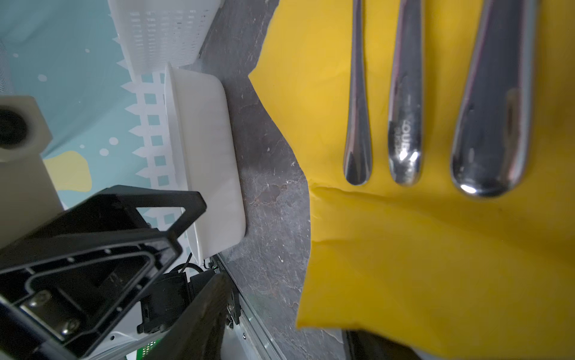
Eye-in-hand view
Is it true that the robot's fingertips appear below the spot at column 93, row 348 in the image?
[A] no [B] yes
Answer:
[A]
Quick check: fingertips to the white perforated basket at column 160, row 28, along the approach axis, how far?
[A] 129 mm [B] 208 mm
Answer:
[B]
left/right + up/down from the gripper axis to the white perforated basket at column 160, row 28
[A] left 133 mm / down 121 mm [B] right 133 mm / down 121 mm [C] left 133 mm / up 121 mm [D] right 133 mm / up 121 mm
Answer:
[C]
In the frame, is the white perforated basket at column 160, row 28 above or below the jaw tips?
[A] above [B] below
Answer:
[A]
